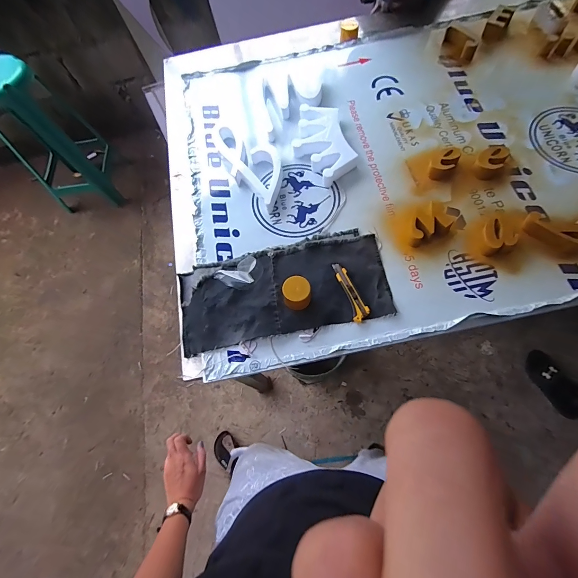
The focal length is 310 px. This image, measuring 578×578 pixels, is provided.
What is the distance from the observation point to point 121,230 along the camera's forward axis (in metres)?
2.005

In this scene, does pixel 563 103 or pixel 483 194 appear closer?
pixel 483 194

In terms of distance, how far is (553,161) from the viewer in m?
0.854

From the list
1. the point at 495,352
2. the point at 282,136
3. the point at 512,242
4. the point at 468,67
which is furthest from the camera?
the point at 495,352

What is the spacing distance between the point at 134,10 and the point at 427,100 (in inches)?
60.87

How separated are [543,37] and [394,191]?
80.4 cm

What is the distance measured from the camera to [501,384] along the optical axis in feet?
4.375

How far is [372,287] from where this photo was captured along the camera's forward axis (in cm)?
74.4

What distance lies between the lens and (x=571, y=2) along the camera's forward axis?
1.104 meters

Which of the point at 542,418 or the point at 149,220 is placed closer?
the point at 542,418

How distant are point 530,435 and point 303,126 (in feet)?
4.768

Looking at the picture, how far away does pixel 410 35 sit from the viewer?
1128mm

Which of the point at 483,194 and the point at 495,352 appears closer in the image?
the point at 483,194

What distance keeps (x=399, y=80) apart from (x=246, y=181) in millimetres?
624

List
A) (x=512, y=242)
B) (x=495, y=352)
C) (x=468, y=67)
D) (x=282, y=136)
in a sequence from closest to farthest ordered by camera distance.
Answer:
1. (x=512, y=242)
2. (x=282, y=136)
3. (x=468, y=67)
4. (x=495, y=352)

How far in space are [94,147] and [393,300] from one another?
2133 mm

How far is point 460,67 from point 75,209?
2160mm

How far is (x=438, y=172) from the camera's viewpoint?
2.783ft

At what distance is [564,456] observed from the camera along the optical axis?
1.145 m

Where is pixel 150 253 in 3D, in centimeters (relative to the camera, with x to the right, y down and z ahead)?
(-79.9, -20.7, 183.5)

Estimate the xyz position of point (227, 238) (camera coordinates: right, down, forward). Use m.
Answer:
(-0.166, -0.137, 0.853)

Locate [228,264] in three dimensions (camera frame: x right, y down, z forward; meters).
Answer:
(-0.154, -0.064, 0.801)

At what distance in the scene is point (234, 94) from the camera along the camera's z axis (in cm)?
106.1
